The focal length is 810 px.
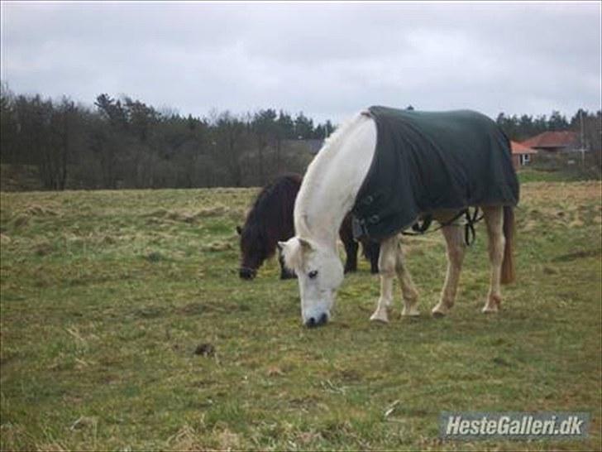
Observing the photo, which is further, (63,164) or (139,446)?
(63,164)

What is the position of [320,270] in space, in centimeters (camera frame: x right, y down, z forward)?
(19, 43, 787)

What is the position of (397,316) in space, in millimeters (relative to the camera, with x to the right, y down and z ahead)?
(1039, 976, 8711)

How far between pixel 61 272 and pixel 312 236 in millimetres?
6935

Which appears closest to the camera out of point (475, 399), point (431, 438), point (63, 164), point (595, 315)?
point (431, 438)

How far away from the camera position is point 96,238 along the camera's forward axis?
696 inches

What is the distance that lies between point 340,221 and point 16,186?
27.1 ft

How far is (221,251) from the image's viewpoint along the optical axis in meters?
16.2

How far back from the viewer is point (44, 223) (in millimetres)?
20531

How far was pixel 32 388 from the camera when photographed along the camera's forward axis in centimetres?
638

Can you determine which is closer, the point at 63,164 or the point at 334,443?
the point at 334,443

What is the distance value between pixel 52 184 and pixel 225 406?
26.9 ft

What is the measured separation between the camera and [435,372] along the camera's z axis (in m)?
5.89

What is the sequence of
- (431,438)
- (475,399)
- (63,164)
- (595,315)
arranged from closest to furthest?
(431,438)
(475,399)
(595,315)
(63,164)

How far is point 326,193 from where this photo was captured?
805 centimetres

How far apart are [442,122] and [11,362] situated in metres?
5.00

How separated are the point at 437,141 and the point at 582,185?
96.2ft

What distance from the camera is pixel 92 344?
7723 mm

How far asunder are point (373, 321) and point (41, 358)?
324cm

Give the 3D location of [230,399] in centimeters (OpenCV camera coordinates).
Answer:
(-47, 116, 542)

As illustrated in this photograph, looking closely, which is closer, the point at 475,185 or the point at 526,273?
the point at 475,185

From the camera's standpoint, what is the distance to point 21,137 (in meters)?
10.3

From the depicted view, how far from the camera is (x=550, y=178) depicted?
3784 cm
